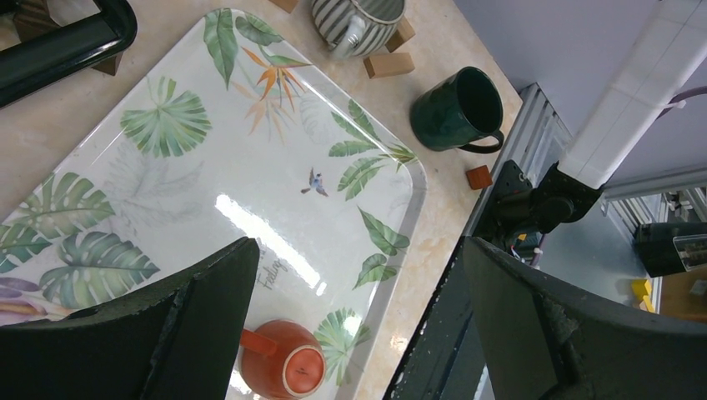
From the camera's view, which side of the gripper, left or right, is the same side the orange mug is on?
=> Left
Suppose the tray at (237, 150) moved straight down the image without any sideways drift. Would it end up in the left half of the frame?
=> Yes
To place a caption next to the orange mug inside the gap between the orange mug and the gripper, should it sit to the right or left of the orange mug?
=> Right
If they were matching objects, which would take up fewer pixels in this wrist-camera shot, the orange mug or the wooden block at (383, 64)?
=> The wooden block
